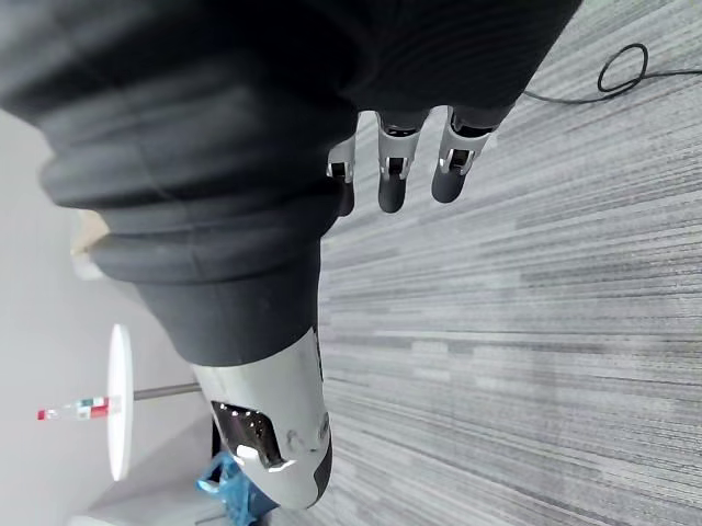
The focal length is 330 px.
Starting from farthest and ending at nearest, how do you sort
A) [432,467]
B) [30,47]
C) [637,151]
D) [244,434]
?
[432,467] → [637,151] → [244,434] → [30,47]

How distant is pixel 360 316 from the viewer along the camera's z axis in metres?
1.073

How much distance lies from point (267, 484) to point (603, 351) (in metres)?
0.690

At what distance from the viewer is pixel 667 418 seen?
1.643 ft

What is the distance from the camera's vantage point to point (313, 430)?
0.238 feet

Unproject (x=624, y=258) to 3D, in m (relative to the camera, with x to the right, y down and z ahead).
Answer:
(0.476, -0.029, 0.555)

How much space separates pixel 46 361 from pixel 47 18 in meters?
2.015

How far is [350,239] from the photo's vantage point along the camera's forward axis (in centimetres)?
113.4

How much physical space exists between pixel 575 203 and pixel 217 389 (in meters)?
0.732

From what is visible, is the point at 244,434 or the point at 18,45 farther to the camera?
the point at 244,434

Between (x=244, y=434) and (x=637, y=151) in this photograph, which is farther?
(x=637, y=151)

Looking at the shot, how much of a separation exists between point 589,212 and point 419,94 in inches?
27.19

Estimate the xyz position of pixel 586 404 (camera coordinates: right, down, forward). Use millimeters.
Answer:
(434, 231, 586)

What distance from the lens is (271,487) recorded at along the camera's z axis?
74 millimetres

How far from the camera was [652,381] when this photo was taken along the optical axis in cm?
52.0

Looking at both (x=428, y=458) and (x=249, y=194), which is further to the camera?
(x=428, y=458)

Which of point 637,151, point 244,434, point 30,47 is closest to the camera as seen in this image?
point 30,47

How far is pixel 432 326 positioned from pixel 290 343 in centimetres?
83.3

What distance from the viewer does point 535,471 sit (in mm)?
641

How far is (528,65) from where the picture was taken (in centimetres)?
6.3

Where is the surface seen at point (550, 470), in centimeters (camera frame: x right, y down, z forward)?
(39.3, 37.1, 62.3)

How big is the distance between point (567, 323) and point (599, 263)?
12.1 centimetres

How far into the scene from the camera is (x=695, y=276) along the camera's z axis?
48.6 centimetres
